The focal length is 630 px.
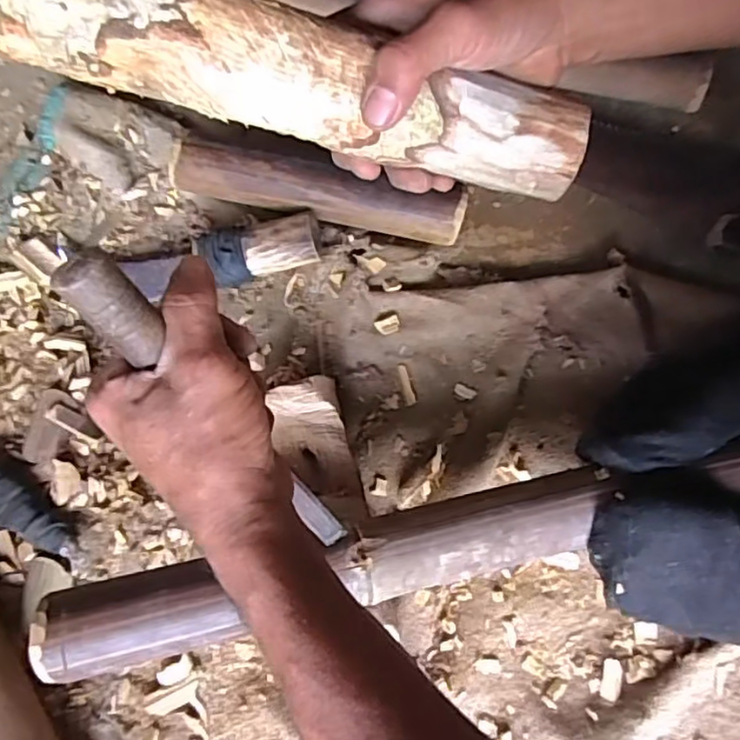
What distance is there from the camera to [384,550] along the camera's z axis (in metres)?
0.436

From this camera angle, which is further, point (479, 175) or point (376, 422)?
point (376, 422)

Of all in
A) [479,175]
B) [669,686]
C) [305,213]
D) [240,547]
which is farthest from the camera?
[305,213]

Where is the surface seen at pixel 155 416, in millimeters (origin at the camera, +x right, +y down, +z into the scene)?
(-93, 20, 278)

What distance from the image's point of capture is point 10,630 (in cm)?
50.7

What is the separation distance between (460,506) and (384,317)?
0.605 ft

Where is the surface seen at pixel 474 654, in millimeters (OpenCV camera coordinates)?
(81, 218, 504)

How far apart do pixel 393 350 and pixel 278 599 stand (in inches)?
13.04

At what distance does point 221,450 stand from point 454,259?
15.10 inches

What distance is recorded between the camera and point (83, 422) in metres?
0.544

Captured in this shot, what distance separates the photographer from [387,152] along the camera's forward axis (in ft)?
1.069

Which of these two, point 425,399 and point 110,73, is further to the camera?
point 425,399

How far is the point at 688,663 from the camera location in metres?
0.494

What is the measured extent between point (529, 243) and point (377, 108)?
0.337 meters

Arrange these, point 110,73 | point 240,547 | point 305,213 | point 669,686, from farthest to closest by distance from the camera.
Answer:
1. point 305,213
2. point 669,686
3. point 110,73
4. point 240,547

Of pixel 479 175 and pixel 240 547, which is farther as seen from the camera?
pixel 479 175

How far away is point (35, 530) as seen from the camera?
1.665ft

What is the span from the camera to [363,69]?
302 millimetres

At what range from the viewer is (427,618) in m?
0.508

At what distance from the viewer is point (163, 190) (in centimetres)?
61.1

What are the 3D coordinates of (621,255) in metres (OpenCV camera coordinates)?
(0.236, -0.109, 0.590)

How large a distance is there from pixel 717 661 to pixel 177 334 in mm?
470

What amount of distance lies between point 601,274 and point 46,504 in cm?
51.7
